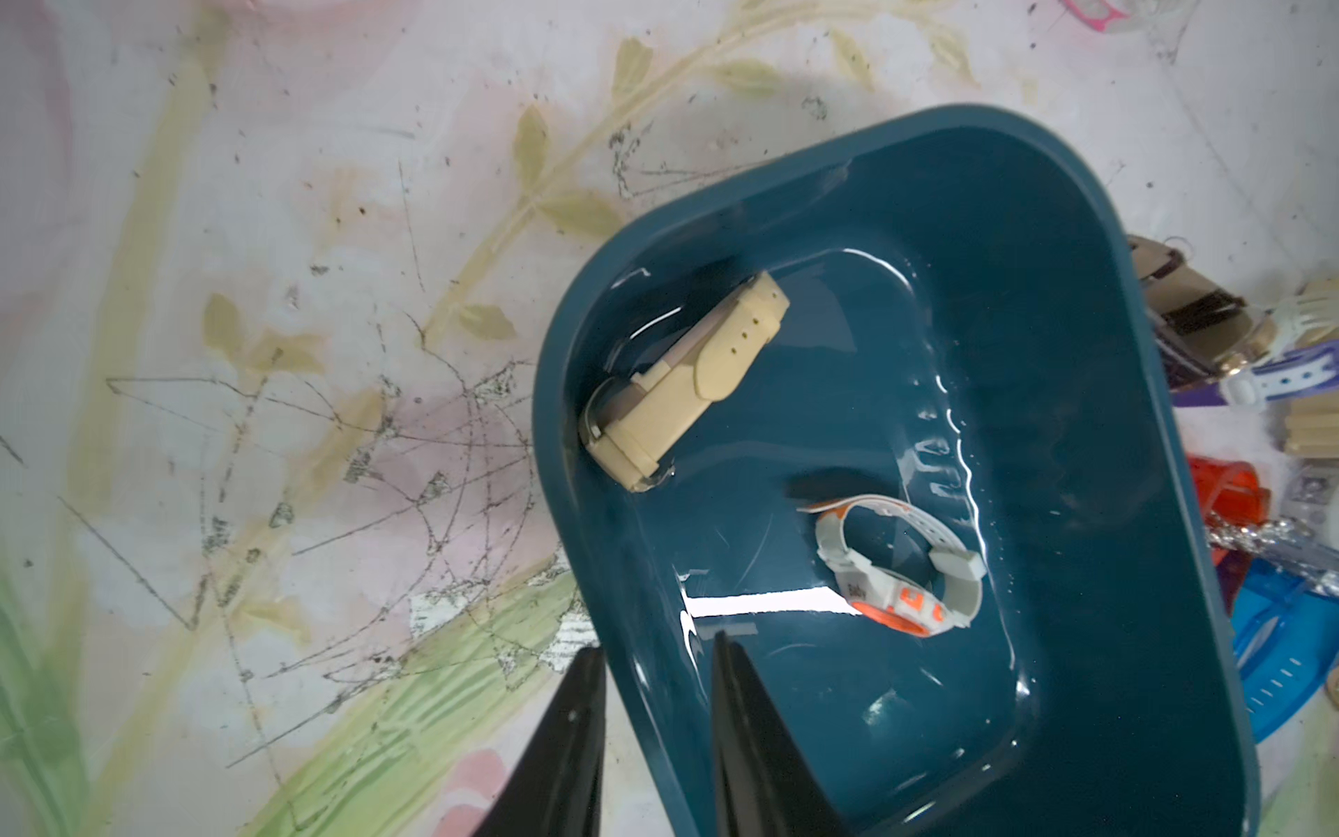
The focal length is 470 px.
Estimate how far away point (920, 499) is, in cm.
18.3
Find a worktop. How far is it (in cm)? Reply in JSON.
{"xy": [290, 218], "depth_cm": 15.2}
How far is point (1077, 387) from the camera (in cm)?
14.6
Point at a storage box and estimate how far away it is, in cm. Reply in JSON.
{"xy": [1050, 325], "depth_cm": 14.6}
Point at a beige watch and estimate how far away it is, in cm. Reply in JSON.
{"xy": [681, 377], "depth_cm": 13.5}
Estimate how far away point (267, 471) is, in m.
0.154
